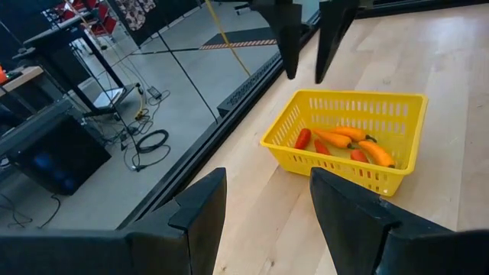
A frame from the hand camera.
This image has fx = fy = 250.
The yellow basket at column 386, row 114 is located 24.0 centimetres from the end effector's fingertips.
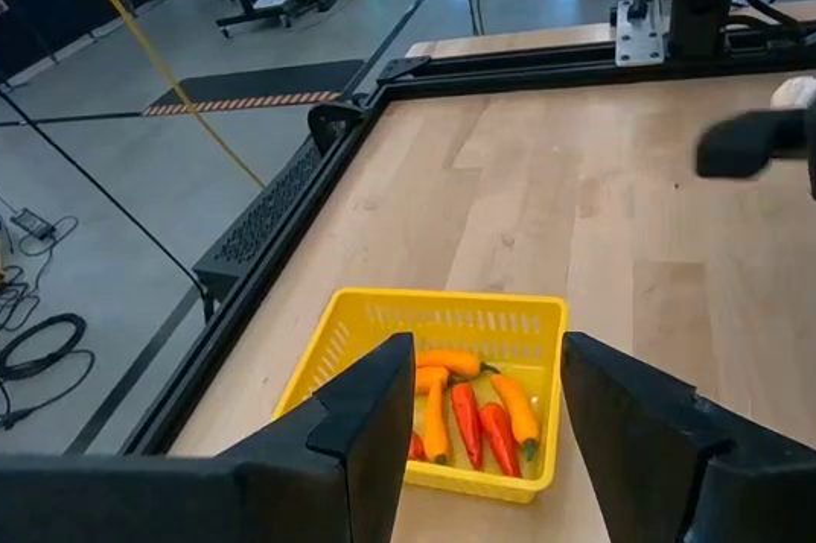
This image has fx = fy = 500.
The small red pepper at column 494, row 415 is located 19.2 centimetres from the end effector's fingertips.
